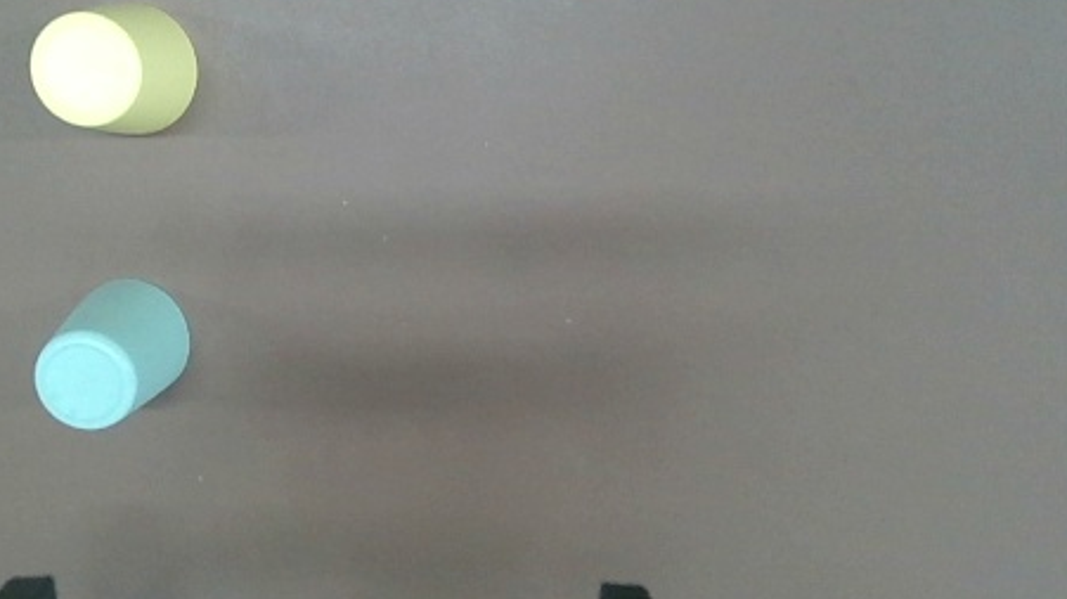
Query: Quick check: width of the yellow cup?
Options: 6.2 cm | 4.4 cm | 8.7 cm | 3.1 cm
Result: 6.2 cm
